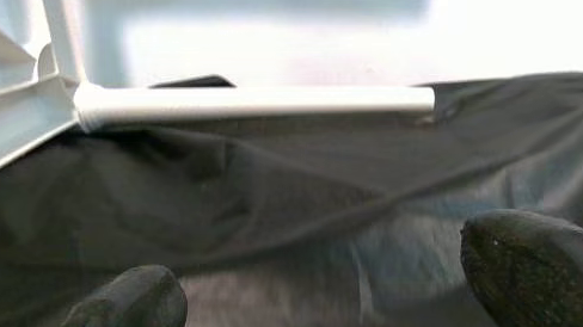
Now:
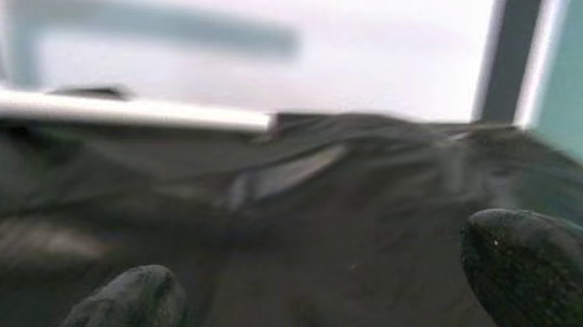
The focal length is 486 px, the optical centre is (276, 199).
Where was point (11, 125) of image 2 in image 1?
[123, 130]
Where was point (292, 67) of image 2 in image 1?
[420, 29]
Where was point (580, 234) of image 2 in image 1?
on the gripper
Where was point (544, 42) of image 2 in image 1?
out of view
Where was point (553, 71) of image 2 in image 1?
out of view
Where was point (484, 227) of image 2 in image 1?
on the gripper
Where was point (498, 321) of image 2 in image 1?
on the gripper
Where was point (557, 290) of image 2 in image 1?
on the gripper
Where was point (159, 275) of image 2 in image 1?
on the gripper
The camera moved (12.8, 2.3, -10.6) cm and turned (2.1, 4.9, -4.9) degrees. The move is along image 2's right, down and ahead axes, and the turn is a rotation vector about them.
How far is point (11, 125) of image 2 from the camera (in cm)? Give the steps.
Match in image 1: (123, 130)
Lens distortion: small
Corrected for the turn = (123, 130) rotated by (-2.1, -4.9, 4.9) degrees = (83, 131)
Disparity in x = 83 - 11 = 72 px
Pixels from centre = 83 - 276 = -193 px
Depth = (focal length · move right - pixels from centre · move ahead) / disparity = (486 · 12.8 - (-193) · (-10.6)) / 72 = (6220.8 - 2045.8) / 72 = 4175 / 72 = 58.0 cm
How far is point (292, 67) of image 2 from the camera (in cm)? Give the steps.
Match in image 1: (420, 29)
Lens distortion: small
Corrected for the turn = (420, 29) rotated by (-2.1, -4.9, 4.9) degrees = (387, 63)
Disparity in x = 387 - 292 = 95 px
Pixels from centre = 387 - 276 = 111 px
Depth = (focal length · move right - pixels from centre · move ahead) / disparity = (486 · 12.8 - 111 · (-10.6)) / 95 = (6220.8 - (-1176.6)) / 95 = 7397.4 / 95 = 77.9 cm
